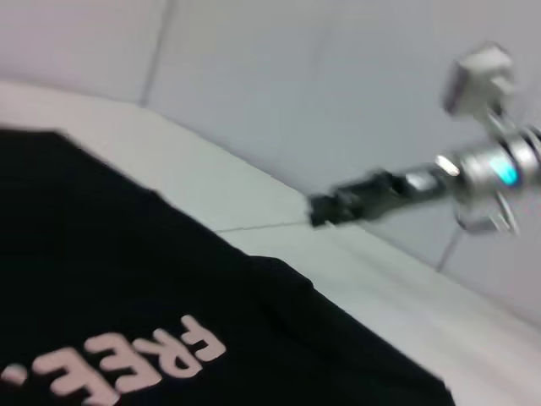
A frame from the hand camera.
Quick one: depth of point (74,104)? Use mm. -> 921
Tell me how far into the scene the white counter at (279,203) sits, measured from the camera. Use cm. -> 84.2
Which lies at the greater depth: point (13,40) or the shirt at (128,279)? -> point (13,40)
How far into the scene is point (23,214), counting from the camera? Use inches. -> 18.4
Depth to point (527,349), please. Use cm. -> 66.5
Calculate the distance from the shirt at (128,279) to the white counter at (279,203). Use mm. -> 449
